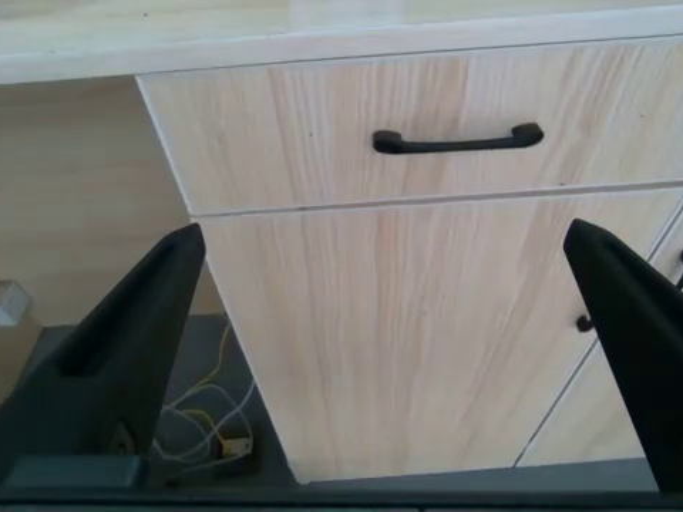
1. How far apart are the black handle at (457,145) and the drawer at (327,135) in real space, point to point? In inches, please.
4.1 in
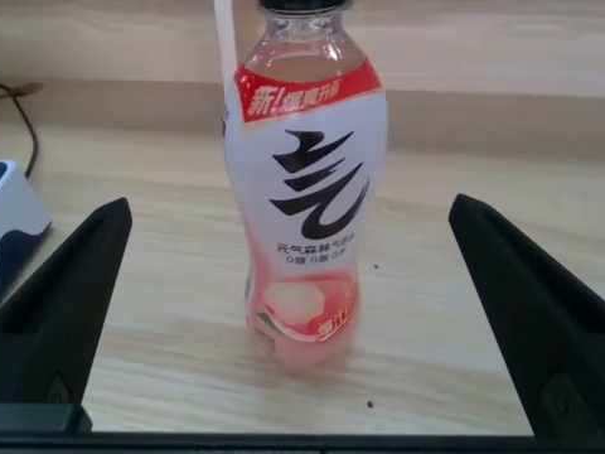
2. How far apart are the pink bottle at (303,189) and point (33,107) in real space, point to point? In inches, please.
20.8 in
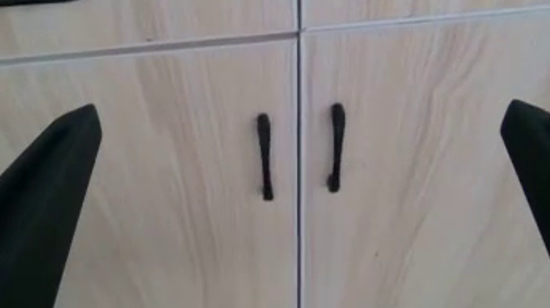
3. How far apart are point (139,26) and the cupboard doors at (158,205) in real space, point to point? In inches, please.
11.2 in
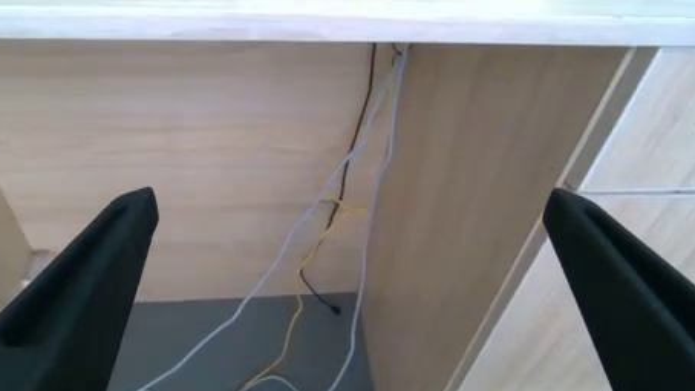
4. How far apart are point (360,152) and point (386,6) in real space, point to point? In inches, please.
25.0 in
